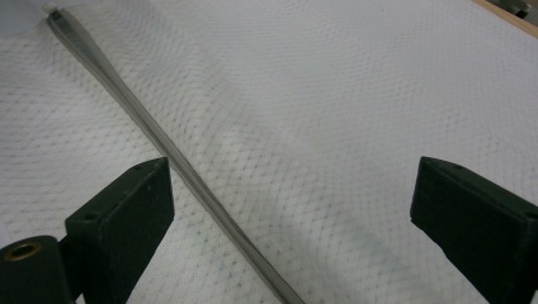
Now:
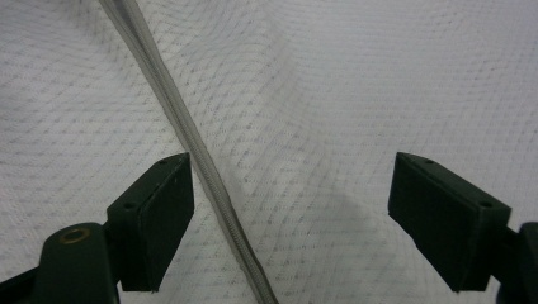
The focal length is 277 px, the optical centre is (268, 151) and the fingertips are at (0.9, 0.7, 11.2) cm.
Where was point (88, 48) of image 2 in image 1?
[64, 85]
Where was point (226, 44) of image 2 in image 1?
[172, 65]
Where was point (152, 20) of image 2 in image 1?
[113, 58]
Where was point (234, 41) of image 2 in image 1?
[177, 62]
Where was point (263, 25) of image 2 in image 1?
[195, 48]
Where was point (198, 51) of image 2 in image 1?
[151, 72]
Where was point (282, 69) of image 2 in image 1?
[217, 77]
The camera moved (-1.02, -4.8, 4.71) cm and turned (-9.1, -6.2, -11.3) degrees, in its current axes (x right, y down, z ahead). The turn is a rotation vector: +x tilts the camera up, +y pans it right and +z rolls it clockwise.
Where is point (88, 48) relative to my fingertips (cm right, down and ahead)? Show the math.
Same point in image 1: (64, 85)
Lens distortion: small
With the camera's turn undone = (64, 85) rotated by (9.1, 6.2, 11.3) degrees = (117, 6)
Shift in y = 6 - 48 = -42 px
Pixels from centre = 6 - 151 = -145 px
Depth = (focal length × move down - pixels from centre × move ahead) / shift = (277 × (-4.8) - (-145) × 4.71) / (-42) = (-1329.6 - (-682.95)) / (-42) = -646.65 / (-42) = 15.4 cm
Right of the camera = (x - centre x) × depth / focal length = (88 - 268) × 15.4 / 277 = -10.0 cm
Down from the camera = (y - centre y) × depth / focal length = (48 - 151) × 15.4 / 277 = -5.7 cm
Offset = (right, down, depth) - fingertips = (-10.0, -5.7, 15.4) - (0.9, 0.7, 11.2) = (-10.9, -6.4, 4.2) cm
Between the fingers? no
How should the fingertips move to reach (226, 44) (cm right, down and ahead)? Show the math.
Same point in image 1: (172, 65)
Lens distortion: small
With the camera's turn undone = (172, 65) rotated by (9.1, 6.2, 11.3) degrees = (223, 2)
Shift in y = 2 - 44 = -42 px
Pixels from centre = 2 - 151 = -149 px
Depth = (focal length × move down - pixels from centre × move ahead) / shift = (277 × (-4.8) - (-149) × 4.71) / (-42) = (-1329.6 - (-701.79)) / (-42) = -627.81 / (-42) = 14.9 cm
Right of the camera = (x - centre x) × depth / focal length = (226 - 268) × 14.9 / 277 = -2.3 cm
Down from the camera = (y - centre y) × depth / focal length = (44 - 151) × 14.9 / 277 = -5.8 cm
Offset = (right, down, depth) - fingertips = (-2.3, -5.8, 14.9) - (0.9, 0.7, 11.2) = (-3.2, -6.5, 3.7) cm
Between the fingers? no
